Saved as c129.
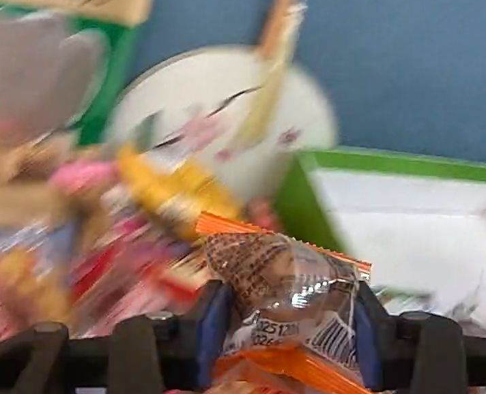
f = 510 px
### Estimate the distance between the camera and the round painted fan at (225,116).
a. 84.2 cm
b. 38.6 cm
b.

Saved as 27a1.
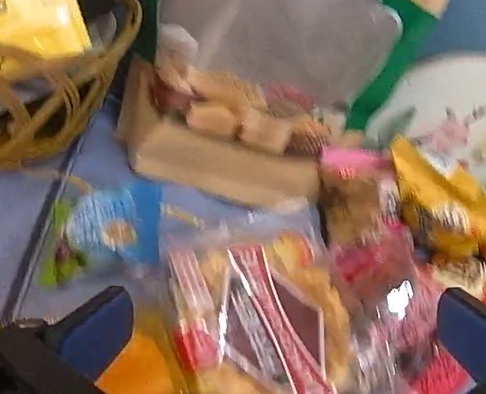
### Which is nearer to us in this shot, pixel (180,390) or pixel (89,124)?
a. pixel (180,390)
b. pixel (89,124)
a.

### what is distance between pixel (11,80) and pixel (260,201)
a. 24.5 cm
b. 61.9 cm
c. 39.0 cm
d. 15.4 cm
d.

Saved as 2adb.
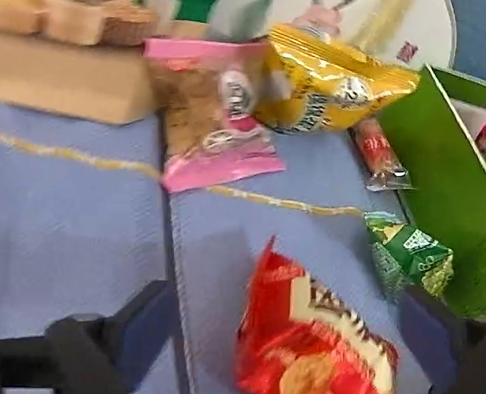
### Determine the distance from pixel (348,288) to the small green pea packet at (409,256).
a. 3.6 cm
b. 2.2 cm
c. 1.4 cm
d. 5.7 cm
a.

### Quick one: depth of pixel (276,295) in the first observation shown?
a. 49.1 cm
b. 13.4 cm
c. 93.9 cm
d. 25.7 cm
b.

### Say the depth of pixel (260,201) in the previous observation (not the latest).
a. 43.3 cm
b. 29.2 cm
b.

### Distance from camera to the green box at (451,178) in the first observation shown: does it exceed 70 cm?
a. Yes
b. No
b.

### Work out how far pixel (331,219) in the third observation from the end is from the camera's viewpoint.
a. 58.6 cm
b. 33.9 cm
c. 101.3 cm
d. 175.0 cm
b.

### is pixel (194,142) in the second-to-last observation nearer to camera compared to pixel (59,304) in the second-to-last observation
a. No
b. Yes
a.

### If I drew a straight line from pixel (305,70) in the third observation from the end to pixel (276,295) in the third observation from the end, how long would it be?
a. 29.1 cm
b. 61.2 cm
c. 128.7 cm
a.

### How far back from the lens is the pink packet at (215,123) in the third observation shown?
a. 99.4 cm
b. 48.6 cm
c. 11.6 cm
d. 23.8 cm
d.

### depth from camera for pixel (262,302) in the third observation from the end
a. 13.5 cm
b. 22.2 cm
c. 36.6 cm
a.

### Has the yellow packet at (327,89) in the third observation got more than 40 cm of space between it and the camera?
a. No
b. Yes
a.

